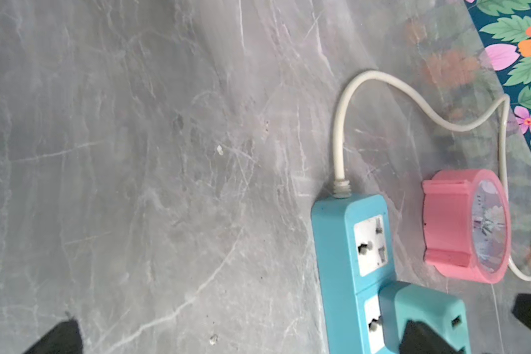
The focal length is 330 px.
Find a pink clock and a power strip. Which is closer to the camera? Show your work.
Pink clock: pixel (467, 231), depth ≈ 30.0 cm
Power strip: pixel (371, 304), depth ≈ 23.0 cm
Compare the depths: 23.0 < 30.0
Answer: power strip
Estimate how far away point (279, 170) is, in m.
0.232
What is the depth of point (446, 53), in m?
0.397
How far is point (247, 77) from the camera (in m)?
0.224
